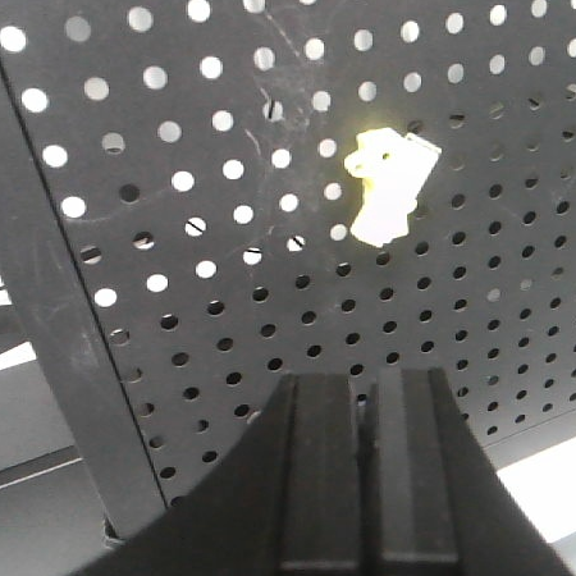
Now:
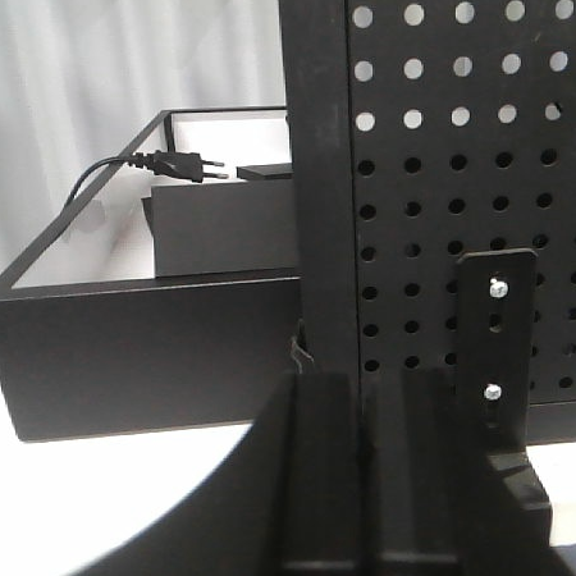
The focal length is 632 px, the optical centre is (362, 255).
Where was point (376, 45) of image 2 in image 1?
[113, 273]
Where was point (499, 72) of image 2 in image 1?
[244, 265]
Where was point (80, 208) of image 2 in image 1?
out of view
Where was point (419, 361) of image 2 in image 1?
hidden
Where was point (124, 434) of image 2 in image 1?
out of view
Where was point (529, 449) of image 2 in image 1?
hidden
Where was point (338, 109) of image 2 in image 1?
[89, 336]
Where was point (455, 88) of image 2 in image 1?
[204, 288]
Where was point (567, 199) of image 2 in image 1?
[334, 345]
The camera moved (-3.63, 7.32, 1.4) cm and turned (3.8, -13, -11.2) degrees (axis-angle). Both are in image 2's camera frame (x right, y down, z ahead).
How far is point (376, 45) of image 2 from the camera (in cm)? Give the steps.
In image 1: (113, 273)
Lens distortion: small
With the camera's turn undone = (113, 273) rotated by (-3.8, 13, 11.2) degrees = (264, 280)
Disparity in y = 280 - 45 = 235 px
Pixels from centre = 280 - 255 = 25 px
Depth = (focal length * move down - pixels from centre * move ahead) / disparity = (632 * 7.32 - 25 * 1.4) / 235 = (4626.24 - 35) / 235 = 4591.24 / 235 = 19.5 cm
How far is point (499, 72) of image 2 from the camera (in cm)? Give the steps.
In image 1: (244, 265)
Lens distortion: small
With the camera's turn undone = (244, 265) rotated by (-3.8, 13, 11.2) degrees = (384, 298)
Disparity in y = 298 - 72 = 226 px
Pixels from centre = 298 - 255 = 43 px
Depth = (focal length * move down - pixels from centre * move ahead) / disparity = (632 * 7.32 - 43 * 1.4) / 226 = (4626.24 - 60.2) / 226 = 4566.04 / 226 = 20.2 cm
